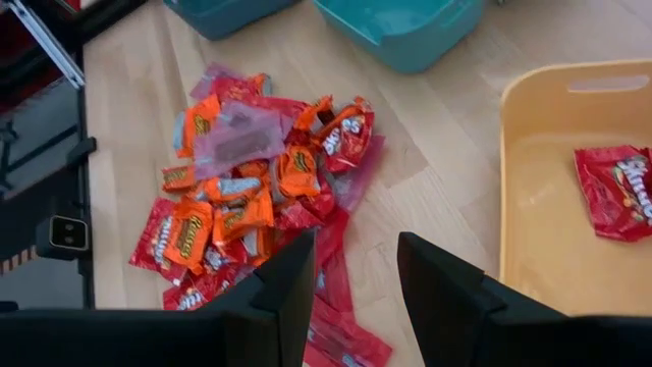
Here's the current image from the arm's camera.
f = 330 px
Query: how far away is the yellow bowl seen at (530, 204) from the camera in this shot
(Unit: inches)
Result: Depth: 11.0 inches.
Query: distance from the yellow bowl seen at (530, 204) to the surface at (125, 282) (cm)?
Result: Just about 44.2 centimeters.
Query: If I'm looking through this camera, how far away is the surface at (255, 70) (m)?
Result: Maybe 0.454 meters.
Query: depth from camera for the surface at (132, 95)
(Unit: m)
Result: Somewhere near 0.525 meters.
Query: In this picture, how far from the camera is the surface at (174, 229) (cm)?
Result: Estimated at 36.1 centimeters.
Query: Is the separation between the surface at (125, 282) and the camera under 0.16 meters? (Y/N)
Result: N
